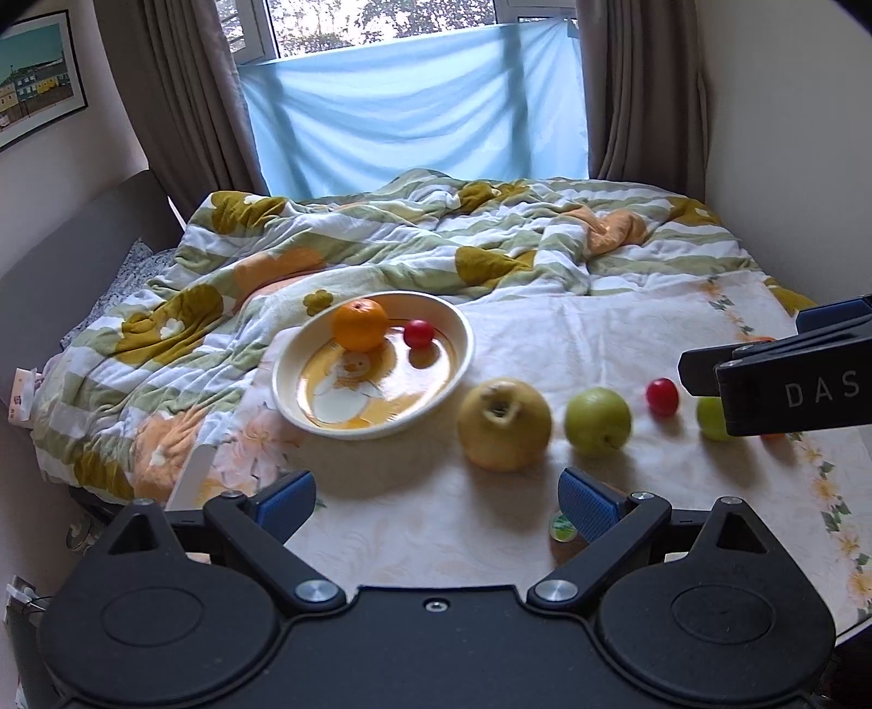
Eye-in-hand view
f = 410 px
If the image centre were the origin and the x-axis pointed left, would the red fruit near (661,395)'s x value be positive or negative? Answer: negative
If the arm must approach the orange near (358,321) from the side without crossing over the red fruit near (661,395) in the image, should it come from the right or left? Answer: left
